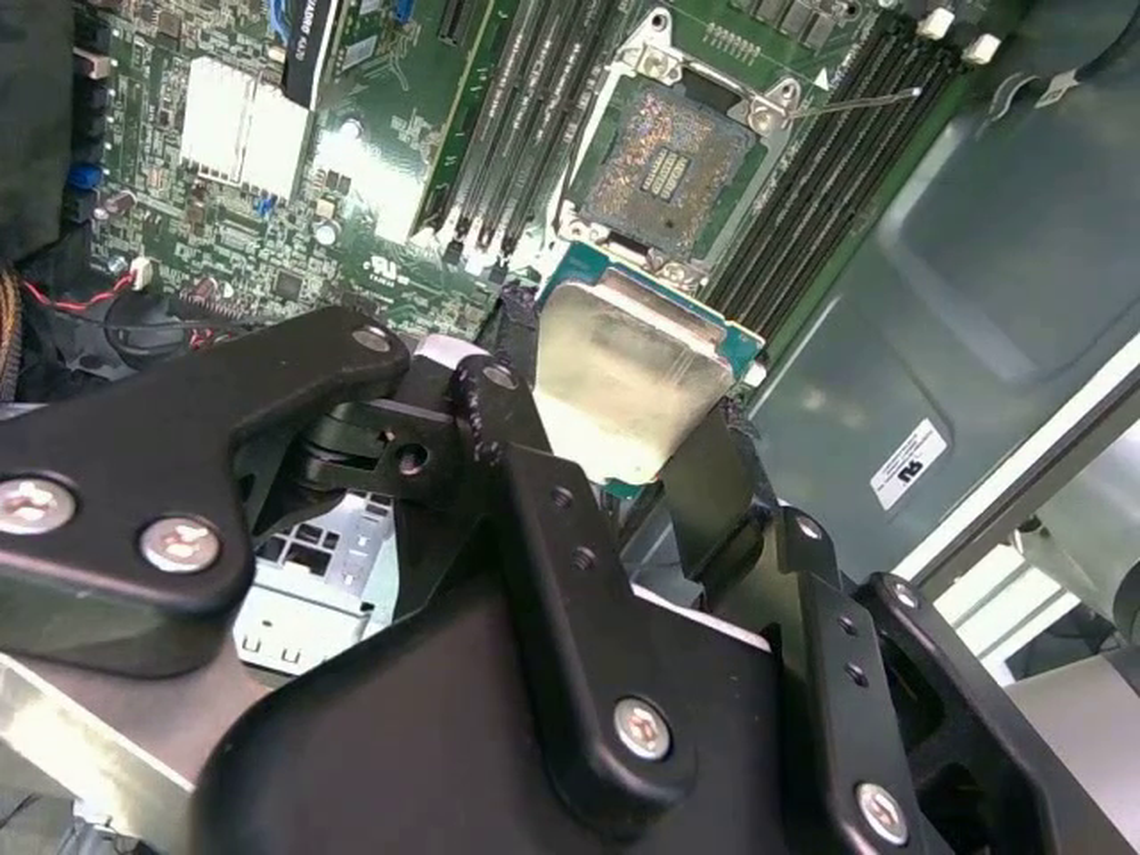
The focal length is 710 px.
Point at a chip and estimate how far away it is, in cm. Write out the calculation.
Location: (679, 150)
Edge pixels: (634, 239), (699, 104)
Size in the image = √((699 − 634)² + (239 − 104)²) = 150 px
Physical size ≈ 5.7 cm
Distance from the camera = focal length × physical size ÷ size in the image = 710 × 5.7 ÷ 150 = 27.0 cm
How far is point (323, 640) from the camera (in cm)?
33.4
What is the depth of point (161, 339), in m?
0.324
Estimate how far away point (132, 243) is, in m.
0.307
